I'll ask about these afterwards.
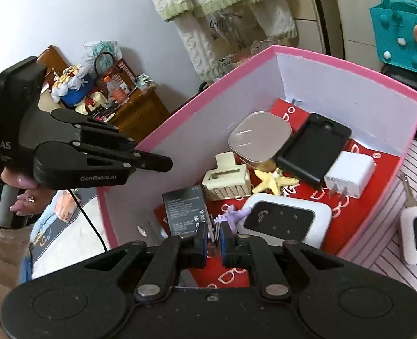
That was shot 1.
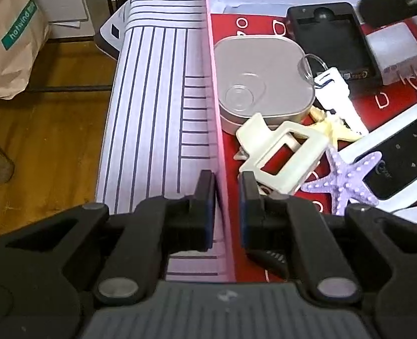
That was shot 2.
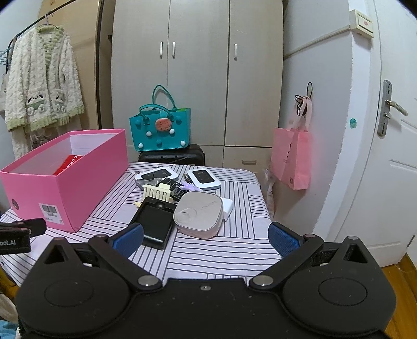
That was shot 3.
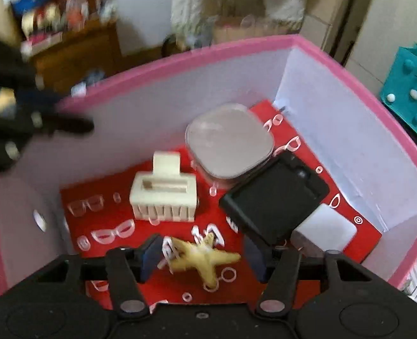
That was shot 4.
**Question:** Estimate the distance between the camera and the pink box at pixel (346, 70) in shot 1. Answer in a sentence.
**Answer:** The pink box at pixel (346, 70) in shot 1 has a depth from the camera of 18.1 centimetres.

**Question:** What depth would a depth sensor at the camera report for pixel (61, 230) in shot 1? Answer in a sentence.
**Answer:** Pixel (61, 230) in shot 1 sits 79.1 centimetres from the camera.

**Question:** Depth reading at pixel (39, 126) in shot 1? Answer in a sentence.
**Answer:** Along the camera's viewing axis, pixel (39, 126) in shot 1 is 15.0 centimetres out.

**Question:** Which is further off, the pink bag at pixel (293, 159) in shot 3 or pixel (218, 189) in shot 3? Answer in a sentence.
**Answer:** As for the pink bag at pixel (293, 159) in shot 3 and pixel (218, 189) in shot 3, the farther away is the pink bag at pixel (293, 159) in shot 3.

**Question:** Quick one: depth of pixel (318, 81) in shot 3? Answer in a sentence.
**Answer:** Pixel (318, 81) in shot 3 lies at roughly 67.6 centimetres from the camera.

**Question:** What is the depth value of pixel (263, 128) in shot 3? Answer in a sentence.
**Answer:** Pixel (263, 128) in shot 3 lies at roughly 118.7 centimetres from the camera.

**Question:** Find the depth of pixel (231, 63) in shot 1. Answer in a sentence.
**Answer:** Pixel (231, 63) in shot 1 sits 97.9 centimetres from the camera.

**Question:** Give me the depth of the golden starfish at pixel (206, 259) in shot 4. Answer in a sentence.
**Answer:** The distance between the lens and the golden starfish at pixel (206, 259) in shot 4 is 17.4 centimetres.

